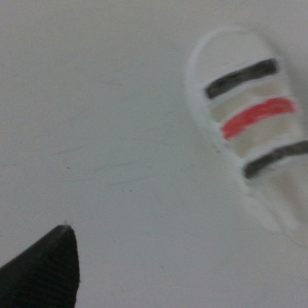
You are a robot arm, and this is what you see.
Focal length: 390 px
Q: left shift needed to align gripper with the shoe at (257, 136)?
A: no
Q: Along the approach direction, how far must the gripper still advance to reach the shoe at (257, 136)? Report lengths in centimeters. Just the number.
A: 8.8
